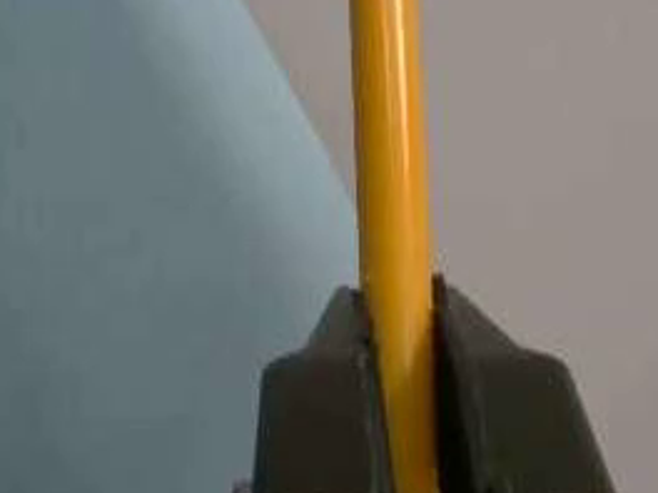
(1) Work out how much farther pixel (x=589, y=95) lies from the camera than pixel (x=68, y=95) does.
Solution: roughly 85 mm
(2) What's the length of the vector from pixel (x=68, y=95) to pixel (x=619, y=329)?
Solution: roughly 395 mm
(3) More than 300 mm between the camera and pixel (x=606, y=250)?
Solution: yes
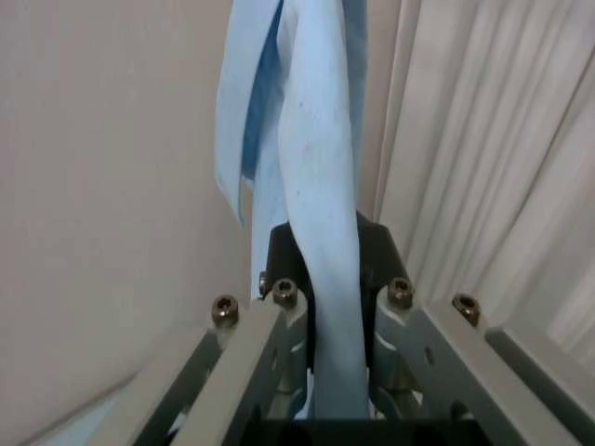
(4) What's the length of the vector from pixel (x=65, y=389) to pixel (x=491, y=89)?
Solution: roughly 914 mm
(5) More than 420 mm between the camera and pixel (x=65, y=389)?
Solution: yes
